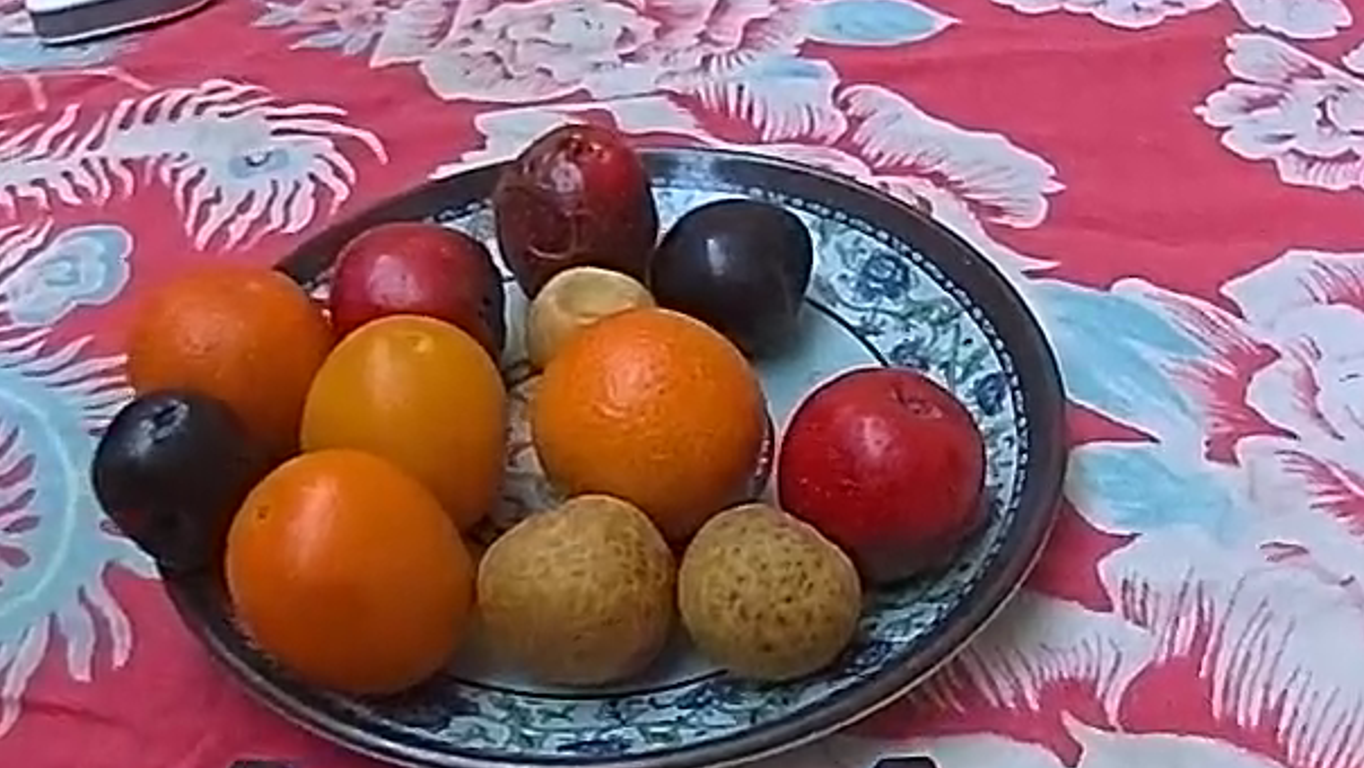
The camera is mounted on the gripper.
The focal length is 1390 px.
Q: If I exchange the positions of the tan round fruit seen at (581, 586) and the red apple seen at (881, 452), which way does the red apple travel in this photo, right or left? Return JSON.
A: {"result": "left"}
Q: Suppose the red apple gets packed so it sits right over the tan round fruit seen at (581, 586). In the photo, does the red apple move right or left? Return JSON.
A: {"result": "left"}
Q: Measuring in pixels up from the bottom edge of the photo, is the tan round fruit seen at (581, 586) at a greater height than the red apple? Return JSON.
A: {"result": "no"}
